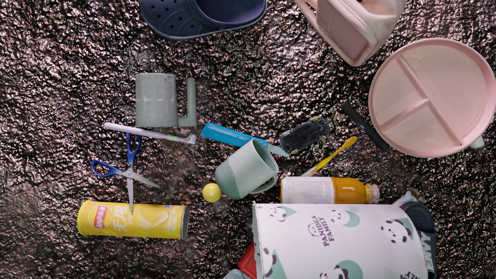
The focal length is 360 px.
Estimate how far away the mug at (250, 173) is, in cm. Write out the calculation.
Edges: (222, 192), (270, 153)
Real span across the line of sight ≈ 12.4 cm
Span in pixels = √((270 - 222)² + (192 - 153)²) = 62 px
Depth = focal length × real span / span in pixels = 360 × 12.4 / 62 = 72.0 cm
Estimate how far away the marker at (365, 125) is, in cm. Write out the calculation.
Edges: (342, 102), (387, 150)
Real span across the line of sight ≈ 13.4 cm
Span in pixels = √((387 - 342)² + (150 - 102)²) = 66 px
Depth = focal length × real span / span in pixels = 360 × 13.4 / 66 = 73.1 cm
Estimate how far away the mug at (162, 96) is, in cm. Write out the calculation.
Edges: (135, 100), (195, 100)
Real span across the line of sight ≈ 12.1 cm
Span in pixels = 195 - 135 = 60 px
Depth = focal length × real span / span in pixels = 360 × 12.1 / 60 = 72.6 cm
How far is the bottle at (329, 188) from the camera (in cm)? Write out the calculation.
Edges: (280, 190), (379, 190)
Real span across the line of sight ≈ 19.4 cm
Span in pixels = 379 - 280 = 99 px
Depth = focal length × real span / span in pixels = 360 × 19.4 / 99 = 70.5 cm
